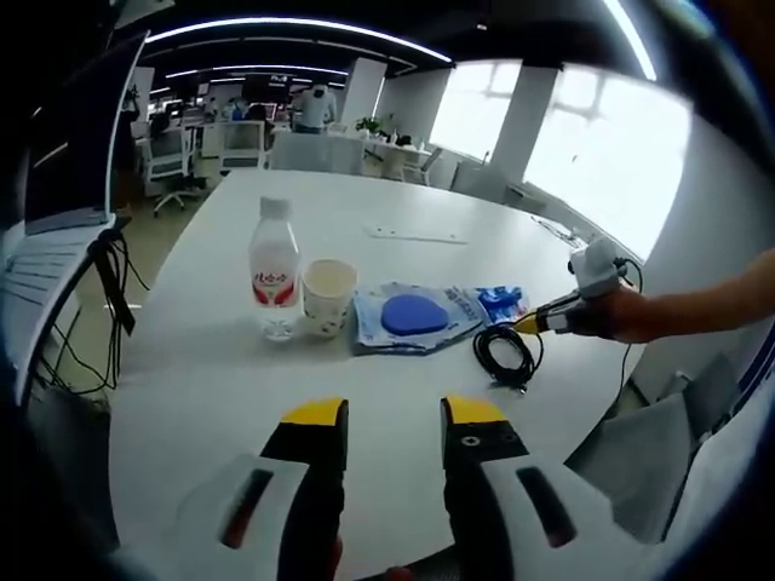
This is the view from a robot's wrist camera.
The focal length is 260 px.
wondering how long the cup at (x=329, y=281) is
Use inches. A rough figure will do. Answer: 4 inches
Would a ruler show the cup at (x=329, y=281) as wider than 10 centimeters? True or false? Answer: False
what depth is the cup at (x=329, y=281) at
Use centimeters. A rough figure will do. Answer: 30 centimeters
